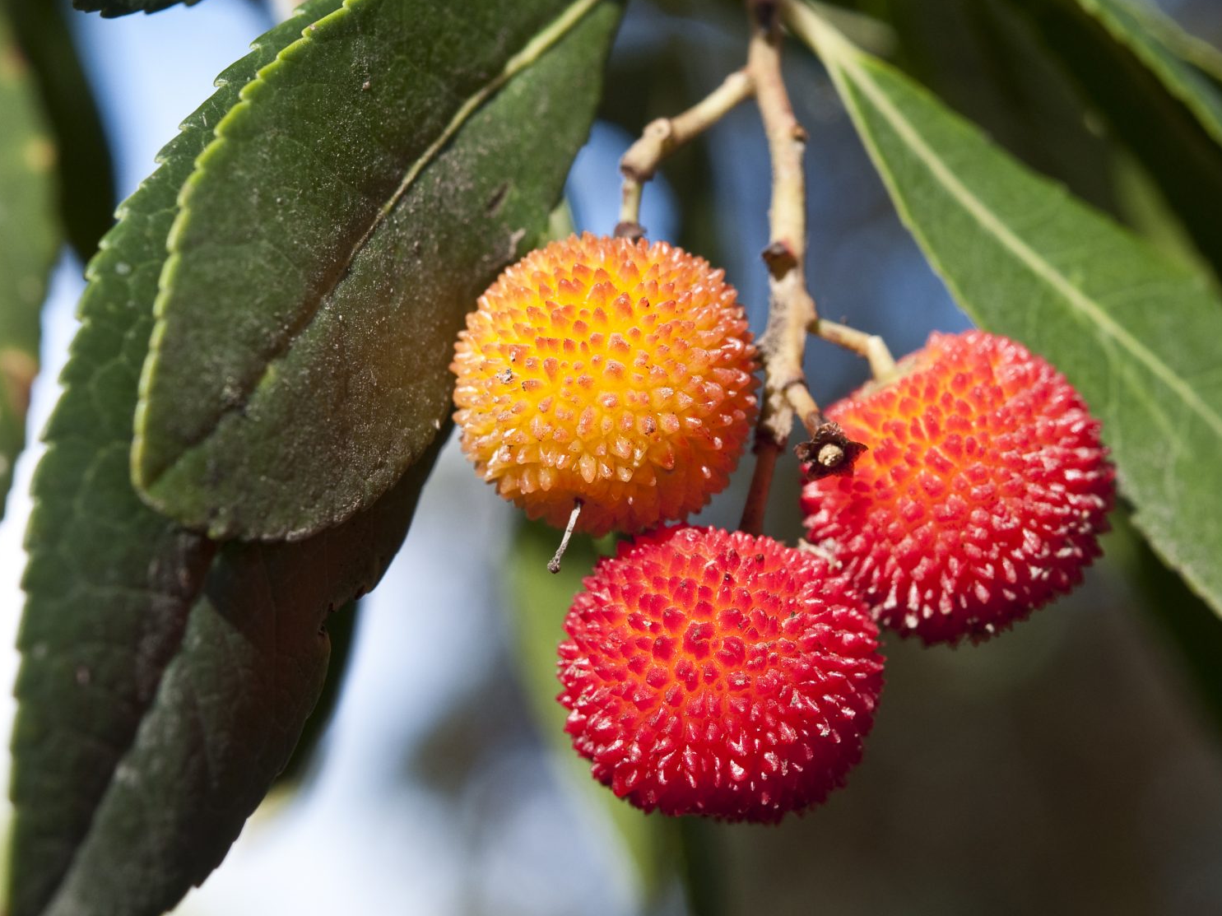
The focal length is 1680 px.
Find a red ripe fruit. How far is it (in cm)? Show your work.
Location: (720, 676)
Edges: (561, 645), (875, 706)
Size in pixels = √((875 - 561)² + (706 - 645)²) = 320 px
Real size ≈ 1.8 cm
Distance from the camera = focal length × real size / size in pixels = 1680 × 1.8 / 320 = 9.4 cm
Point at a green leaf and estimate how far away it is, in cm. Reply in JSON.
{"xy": [1212, 430], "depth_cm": 12.3}
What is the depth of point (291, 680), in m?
0.090
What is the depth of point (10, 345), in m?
0.132
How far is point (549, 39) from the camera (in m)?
0.109
